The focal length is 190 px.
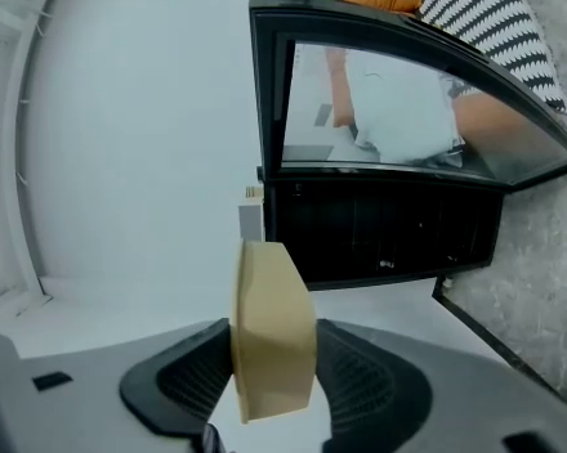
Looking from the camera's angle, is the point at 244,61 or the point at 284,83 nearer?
the point at 284,83

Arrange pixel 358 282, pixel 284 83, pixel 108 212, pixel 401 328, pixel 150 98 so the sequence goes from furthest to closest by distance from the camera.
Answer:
pixel 401 328
pixel 108 212
pixel 150 98
pixel 358 282
pixel 284 83

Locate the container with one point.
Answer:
(273, 330)

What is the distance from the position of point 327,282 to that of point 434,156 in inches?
19.17

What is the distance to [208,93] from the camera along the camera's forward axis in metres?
0.71

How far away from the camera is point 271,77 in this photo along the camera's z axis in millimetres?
178

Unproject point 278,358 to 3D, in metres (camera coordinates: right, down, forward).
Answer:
(-0.002, 0.066, 0.085)

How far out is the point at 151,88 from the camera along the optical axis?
2.207 feet

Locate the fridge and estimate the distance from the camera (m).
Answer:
(387, 231), 0.785 m

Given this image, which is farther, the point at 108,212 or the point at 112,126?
the point at 108,212

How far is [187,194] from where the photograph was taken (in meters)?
0.81

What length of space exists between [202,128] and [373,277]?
89.0 centimetres

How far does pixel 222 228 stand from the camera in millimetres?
864

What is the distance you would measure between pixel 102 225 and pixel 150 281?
0.40 meters

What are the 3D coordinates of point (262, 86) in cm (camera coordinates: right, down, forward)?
(-2.2, -15.6, 18.8)

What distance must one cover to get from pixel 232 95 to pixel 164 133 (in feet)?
1.14

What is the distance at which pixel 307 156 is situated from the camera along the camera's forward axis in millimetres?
423

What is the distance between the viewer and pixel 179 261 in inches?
34.83

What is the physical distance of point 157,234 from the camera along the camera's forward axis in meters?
0.84
